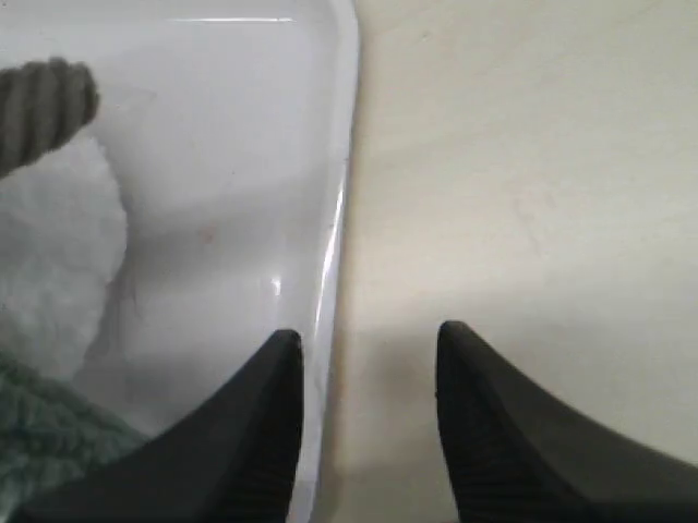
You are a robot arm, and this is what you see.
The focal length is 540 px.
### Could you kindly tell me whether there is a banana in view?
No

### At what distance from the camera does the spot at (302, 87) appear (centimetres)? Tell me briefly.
The depth of the spot at (302, 87) is 18.5 cm.

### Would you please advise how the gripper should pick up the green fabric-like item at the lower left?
Pinch a fold gently, then lift slowly

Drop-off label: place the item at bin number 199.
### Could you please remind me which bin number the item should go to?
Bin 199

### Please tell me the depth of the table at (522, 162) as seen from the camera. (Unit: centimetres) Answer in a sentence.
The range from the camera to the table at (522, 162) is 16.5 cm.

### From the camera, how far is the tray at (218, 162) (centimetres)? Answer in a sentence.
Measured from the camera, the tray at (218, 162) is 18.8 cm away.

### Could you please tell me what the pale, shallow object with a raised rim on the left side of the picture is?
A white tray

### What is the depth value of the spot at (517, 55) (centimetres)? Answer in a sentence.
The picture puts the spot at (517, 55) at a depth of 17.0 cm.

